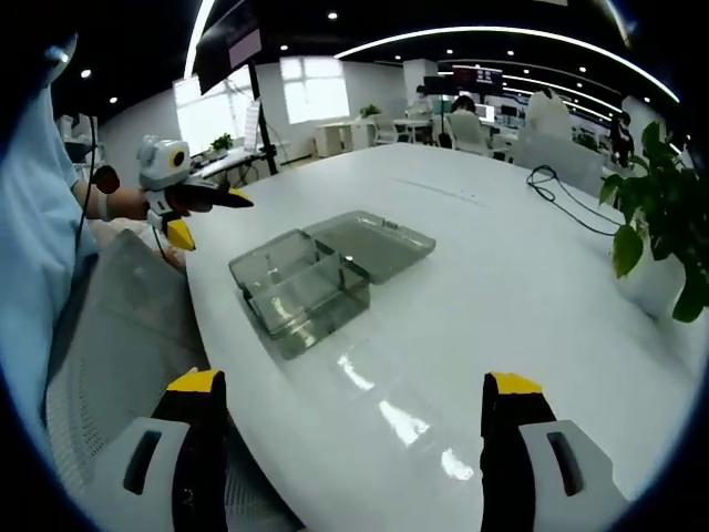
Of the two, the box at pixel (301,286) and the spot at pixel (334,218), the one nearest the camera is the box at pixel (301,286).
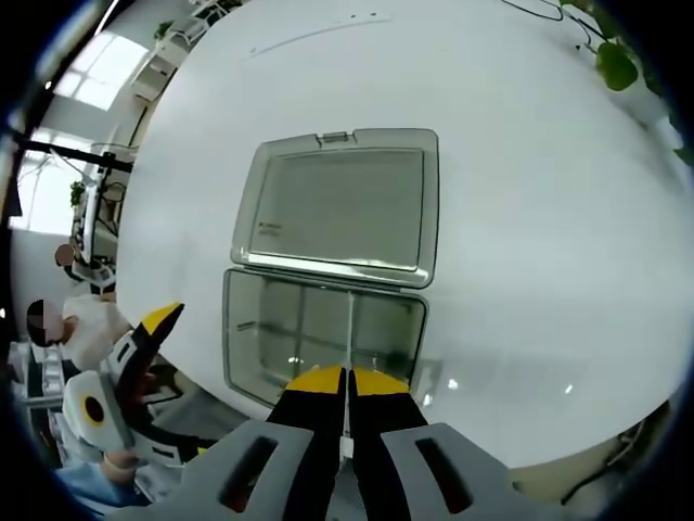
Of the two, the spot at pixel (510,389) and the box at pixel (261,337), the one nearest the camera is the spot at pixel (510,389).
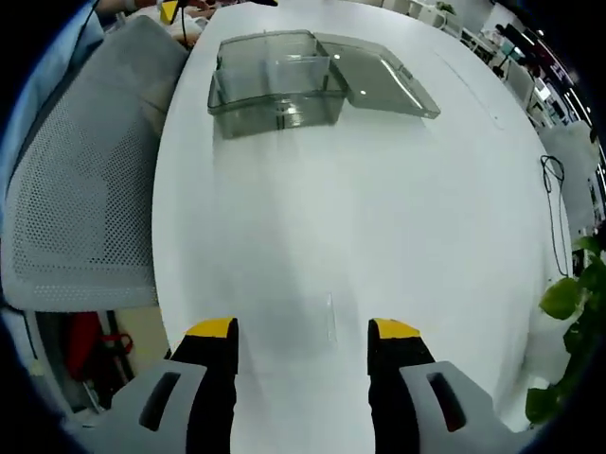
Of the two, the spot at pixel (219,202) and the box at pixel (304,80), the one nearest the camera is the spot at pixel (219,202).
